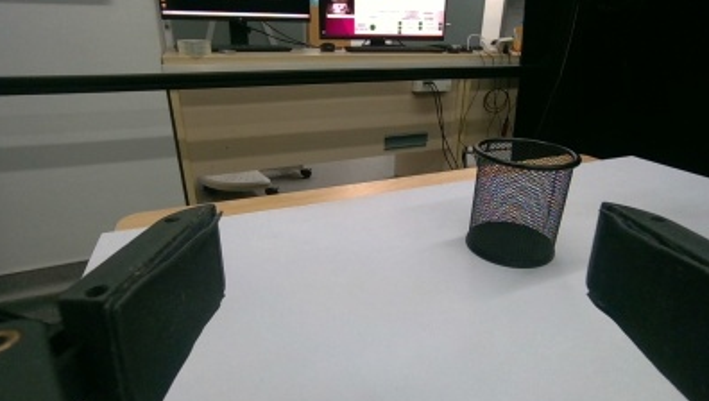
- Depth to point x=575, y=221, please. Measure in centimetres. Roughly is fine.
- Looks like 43 centimetres.
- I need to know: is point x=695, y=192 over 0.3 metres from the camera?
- yes
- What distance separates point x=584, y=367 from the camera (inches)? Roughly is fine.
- Depth: 9 inches.
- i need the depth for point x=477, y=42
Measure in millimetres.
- Depth: 1915 millimetres.
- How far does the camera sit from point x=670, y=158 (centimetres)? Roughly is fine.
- 130 centimetres.
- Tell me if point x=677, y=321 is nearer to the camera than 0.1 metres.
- yes
